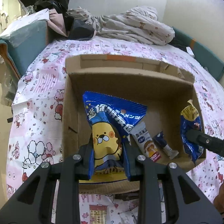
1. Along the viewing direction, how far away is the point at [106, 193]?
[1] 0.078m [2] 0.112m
[2]
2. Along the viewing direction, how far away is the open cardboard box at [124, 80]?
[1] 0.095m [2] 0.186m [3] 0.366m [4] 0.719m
[2]
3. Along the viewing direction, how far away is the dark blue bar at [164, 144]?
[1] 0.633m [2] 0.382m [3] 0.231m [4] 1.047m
[3]
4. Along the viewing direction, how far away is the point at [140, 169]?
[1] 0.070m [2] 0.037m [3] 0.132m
[1]
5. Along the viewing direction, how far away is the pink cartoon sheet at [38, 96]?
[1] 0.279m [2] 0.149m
[1]
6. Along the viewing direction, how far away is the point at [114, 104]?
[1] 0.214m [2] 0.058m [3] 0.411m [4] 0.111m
[4]
